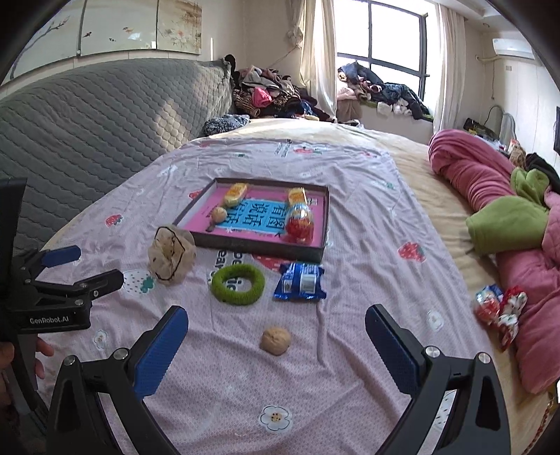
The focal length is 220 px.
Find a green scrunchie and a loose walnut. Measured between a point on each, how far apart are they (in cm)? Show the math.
Green scrunchie: at (238, 284), depth ≈ 32.6 cm
Loose walnut: at (275, 340), depth ≈ 22.7 cm
Gap in the image plane ≈ 7.6 cm
Depth gap = 32.6 − 22.7 = 9.9 cm
Straight-line distance = √(gap in the image plane² + depth gap²) = √(7.6² + 9.9²) = 12.5 cm
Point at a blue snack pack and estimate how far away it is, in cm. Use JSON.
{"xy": [301, 282], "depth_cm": 29.5}
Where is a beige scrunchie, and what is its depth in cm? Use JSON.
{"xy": [172, 254], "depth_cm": 33.6}
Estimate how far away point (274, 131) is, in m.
1.135
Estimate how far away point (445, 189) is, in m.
0.618
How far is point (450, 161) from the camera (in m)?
0.609
